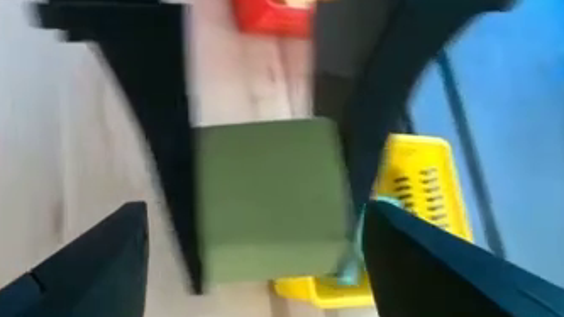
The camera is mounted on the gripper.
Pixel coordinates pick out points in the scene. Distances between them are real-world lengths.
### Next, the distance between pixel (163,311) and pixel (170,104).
About 9.3 inches.

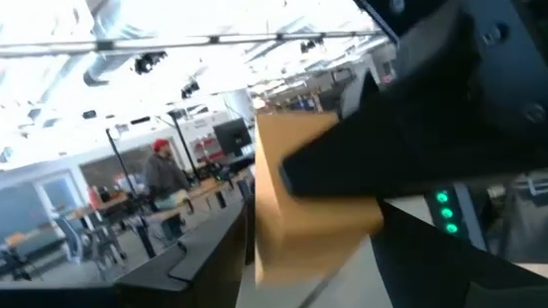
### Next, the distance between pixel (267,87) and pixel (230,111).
About 30.9 inches.

